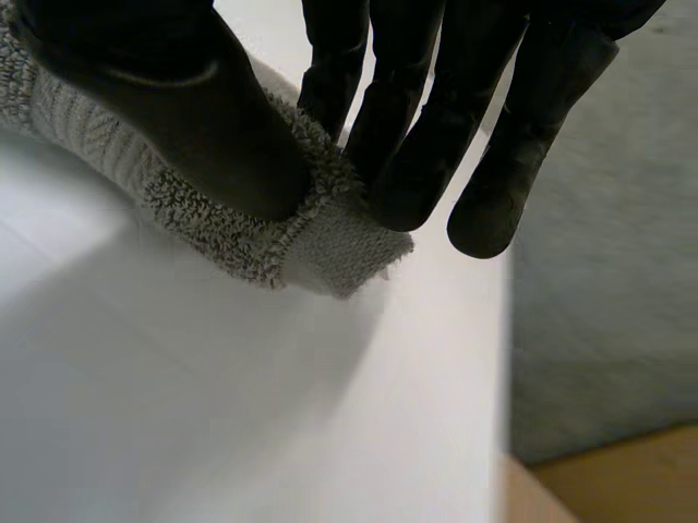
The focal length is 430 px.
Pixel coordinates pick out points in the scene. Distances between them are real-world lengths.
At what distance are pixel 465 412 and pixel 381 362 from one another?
0.06 meters

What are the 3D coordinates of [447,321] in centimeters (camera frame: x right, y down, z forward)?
(6.1, 3.8, 25.5)

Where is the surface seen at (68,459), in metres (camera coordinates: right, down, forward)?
(-0.068, 0.050, 0.105)

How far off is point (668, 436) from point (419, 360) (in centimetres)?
76.5

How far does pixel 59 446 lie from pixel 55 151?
9.5 cm

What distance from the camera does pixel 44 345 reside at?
0.11 meters

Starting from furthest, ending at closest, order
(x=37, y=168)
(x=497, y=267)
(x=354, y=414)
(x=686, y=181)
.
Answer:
(x=686, y=181) > (x=497, y=267) > (x=354, y=414) > (x=37, y=168)

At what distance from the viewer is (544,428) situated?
84.6cm

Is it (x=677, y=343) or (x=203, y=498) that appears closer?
(x=203, y=498)

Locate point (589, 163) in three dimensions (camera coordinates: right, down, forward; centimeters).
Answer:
(32.5, -12.5, 56.8)

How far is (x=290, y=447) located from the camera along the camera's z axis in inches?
5.73

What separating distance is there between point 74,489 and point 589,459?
36.88 inches

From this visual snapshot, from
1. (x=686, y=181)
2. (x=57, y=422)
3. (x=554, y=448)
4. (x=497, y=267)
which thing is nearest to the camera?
(x=57, y=422)

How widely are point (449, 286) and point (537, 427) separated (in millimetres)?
726

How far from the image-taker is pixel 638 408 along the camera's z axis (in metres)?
0.74

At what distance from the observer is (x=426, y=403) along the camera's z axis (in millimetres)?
205

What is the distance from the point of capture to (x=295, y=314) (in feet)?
0.58

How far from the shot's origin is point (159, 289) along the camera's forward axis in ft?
0.48

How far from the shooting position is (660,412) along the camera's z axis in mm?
735

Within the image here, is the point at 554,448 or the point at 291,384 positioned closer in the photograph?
the point at 291,384

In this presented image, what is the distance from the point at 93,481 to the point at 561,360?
2.584ft

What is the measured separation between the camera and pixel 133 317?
13.4cm
